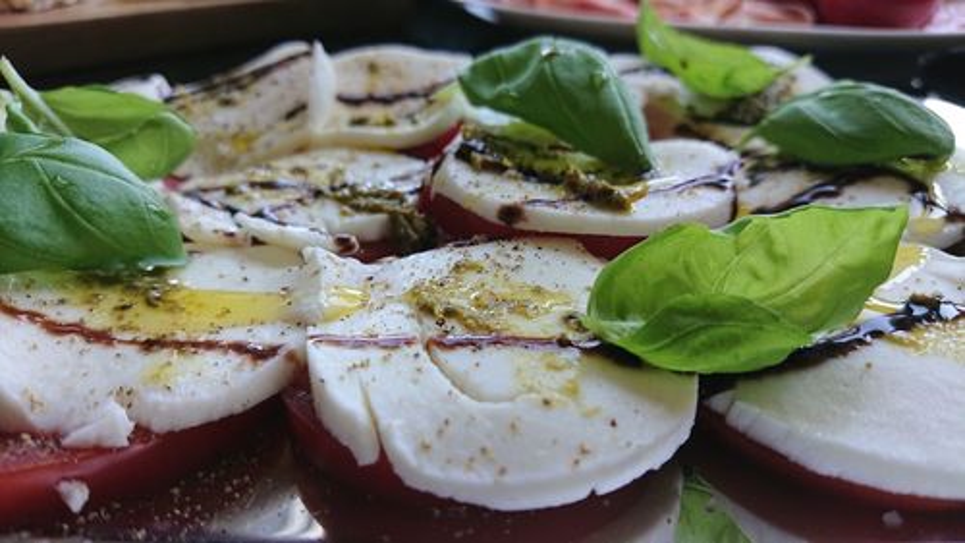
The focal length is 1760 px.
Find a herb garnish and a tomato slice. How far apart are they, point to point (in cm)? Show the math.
Herb garnish: at (742, 288), depth ~ 30.9 cm
Tomato slice: at (489, 228), depth ~ 35.9 cm
Gap across the image ~ 4.6 cm
Depth gap = 35.9 - 30.9 = 5.0 cm
Distance = sqrt(gap across the image**2 + depth gap**2) = sqrt(4.6**2 + 5.0**2) = 6.8 cm
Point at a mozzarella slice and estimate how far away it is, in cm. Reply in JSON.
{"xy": [487, 375], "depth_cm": 30.3}
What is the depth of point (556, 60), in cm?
38.9
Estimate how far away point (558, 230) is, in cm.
35.2
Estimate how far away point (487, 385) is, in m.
0.301
